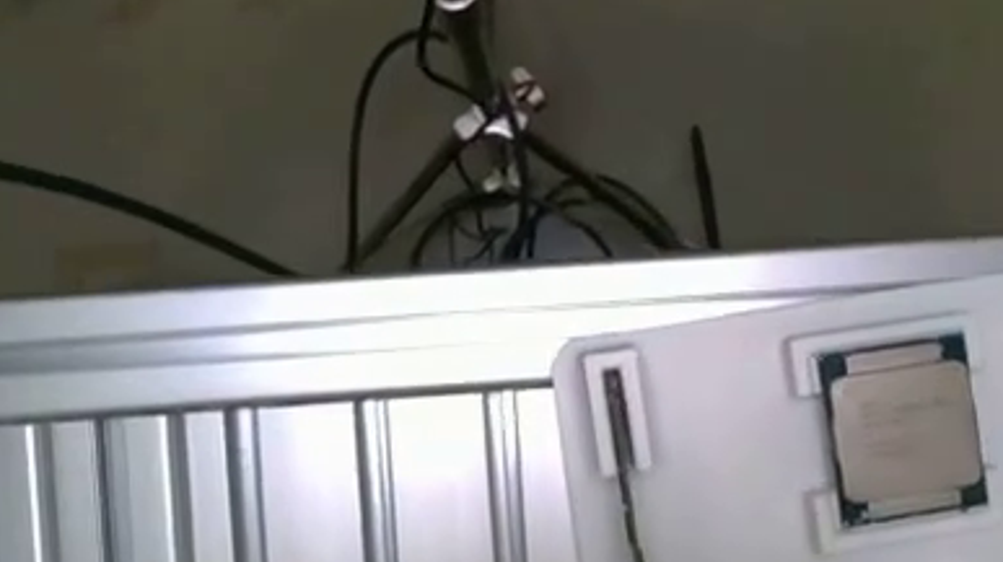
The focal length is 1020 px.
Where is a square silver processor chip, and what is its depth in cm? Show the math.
Position in the image: (900, 400)
Edges: (890, 346), (917, 513)
Span in pixels = √((917 − 890)² + (513 − 346)²) = 169 px
True span ≈ 5.0 cm
Depth = focal length × true span / span in pixels = 1020 × 5.0 / 169 = 30.2 cm
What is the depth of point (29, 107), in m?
1.150
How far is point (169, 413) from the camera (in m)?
0.312
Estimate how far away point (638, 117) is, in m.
1.178
